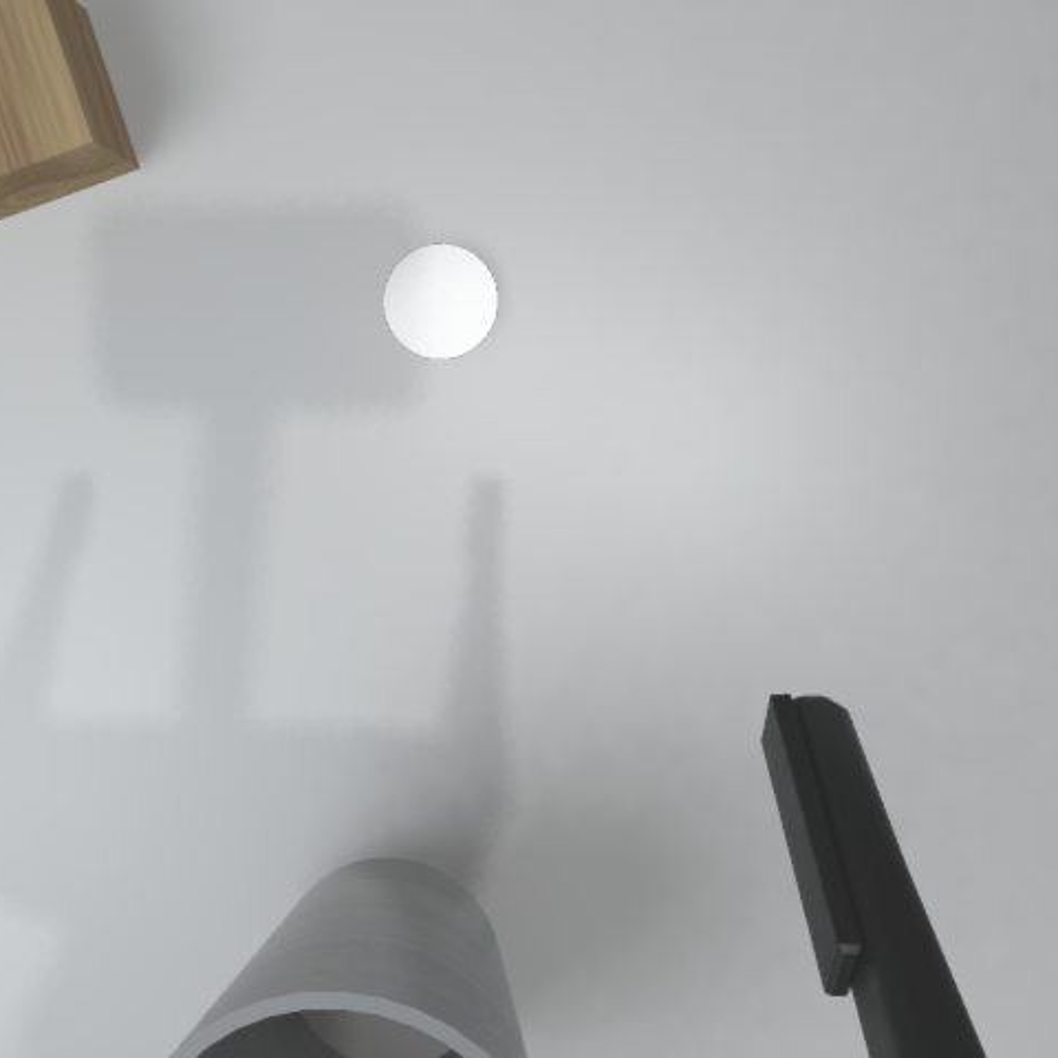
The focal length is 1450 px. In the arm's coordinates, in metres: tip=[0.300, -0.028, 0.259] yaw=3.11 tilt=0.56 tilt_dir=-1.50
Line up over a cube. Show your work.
Cube: pixel (3, 102)
Spot straight below the gripper: (436, 510)
Gap right in the image ~ -0.086 m
Gap up in the image ~ 0.085 m
Image right, in the arm's axes = (cos(yaw), sin(yaw)) = (cos(3.11), sin(3.11)) = (-1.000, 0.032)
Image up, in the arm's axes = (-sin(yaw), cos(yaw)) = (-0.032, -1.000)
Move = gap right * image right + gap up * image up = -0.086 * (-1.000, 0.032) + 0.085 * (-0.032, -1.000) = (0.083, -0.088) m
Goal = tip + move = (0.300, -0.028) + (0.083, -0.088) = (0.383, -0.116) m
Length of the move = sqrt(0.083**2 + (-0.088)**2) = 0.121 m
Already lined up (within 0.02 m)? 0.121 >= 0.02, so no
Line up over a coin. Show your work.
Coin: pixel (439, 300)
Spot straight below the gripper: (436, 510)
Gap right in the image ~ 0.001 m
Gap up in the image ~ 0.047 m
Image right, in the arm's axes = (cos(yaw), sin(yaw)) = (cos(3.11), sin(3.11)) = (-1.000, 0.032)
Image up, in the arm's axes = (-sin(yaw), cos(yaw)) = (-0.032, -1.000)
Move = gap right * image right + gap up * image up = 0.001 * (-1.000, 0.032) + 0.047 * (-0.032, -1.000) = (-0.003, -0.047) m
Goal = tip + move = (0.300, -0.028) + (-0.003, -0.047) = (0.297, -0.075) m
Length of the move = sqrt((-0.003)**2 + (-0.047)**2) = 0.047 m
Already lined up (within 0.02 m)? 0.047 >= 0.02, so no
